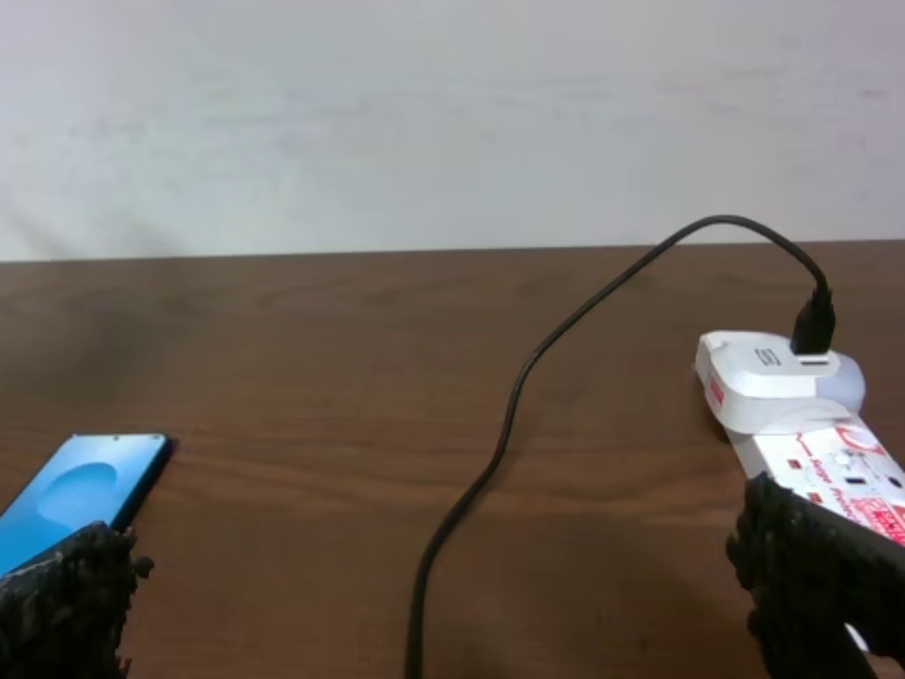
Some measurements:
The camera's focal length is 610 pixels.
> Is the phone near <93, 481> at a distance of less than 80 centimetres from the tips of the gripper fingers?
yes
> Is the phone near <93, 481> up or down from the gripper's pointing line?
down
